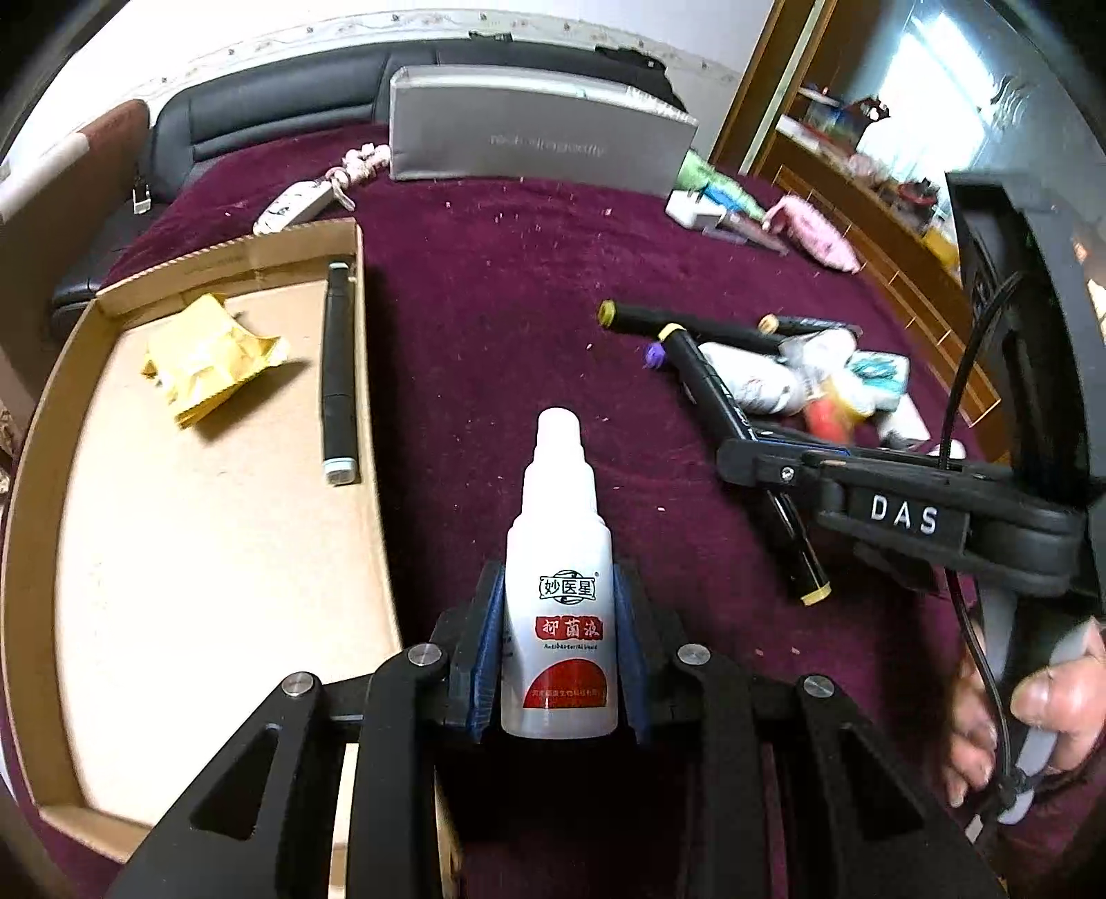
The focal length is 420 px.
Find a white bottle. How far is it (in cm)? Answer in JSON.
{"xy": [558, 691], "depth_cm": 9.3}
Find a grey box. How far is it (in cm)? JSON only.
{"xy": [458, 119], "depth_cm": 25.9}
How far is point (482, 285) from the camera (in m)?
0.255
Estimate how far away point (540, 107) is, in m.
0.265
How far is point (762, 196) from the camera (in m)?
0.503
